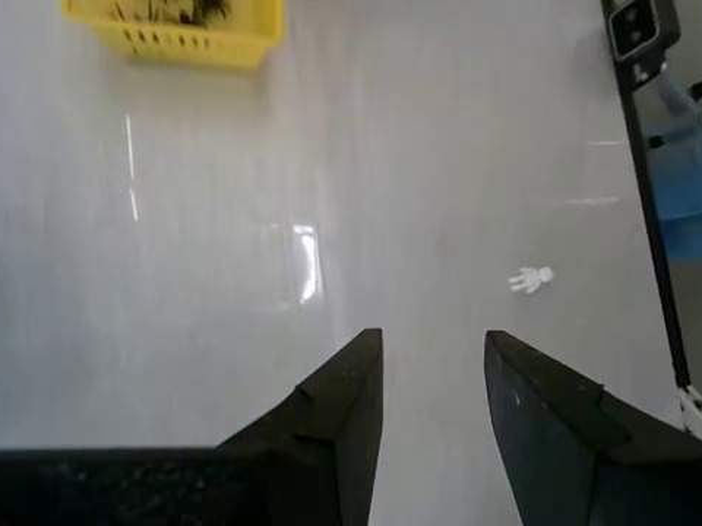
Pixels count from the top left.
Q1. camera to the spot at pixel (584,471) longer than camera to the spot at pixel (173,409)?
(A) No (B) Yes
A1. A

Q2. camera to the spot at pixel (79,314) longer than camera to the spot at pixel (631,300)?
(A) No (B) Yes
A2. A

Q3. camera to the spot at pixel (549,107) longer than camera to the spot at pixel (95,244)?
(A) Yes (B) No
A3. A

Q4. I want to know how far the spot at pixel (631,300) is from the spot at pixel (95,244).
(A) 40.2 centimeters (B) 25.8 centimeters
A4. A

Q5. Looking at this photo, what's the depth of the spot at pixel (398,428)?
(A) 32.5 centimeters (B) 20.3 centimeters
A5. A

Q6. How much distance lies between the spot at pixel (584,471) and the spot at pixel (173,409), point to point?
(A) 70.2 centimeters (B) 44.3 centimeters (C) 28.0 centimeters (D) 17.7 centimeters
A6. C

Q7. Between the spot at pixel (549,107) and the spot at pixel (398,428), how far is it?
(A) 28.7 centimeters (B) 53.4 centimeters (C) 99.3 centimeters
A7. A

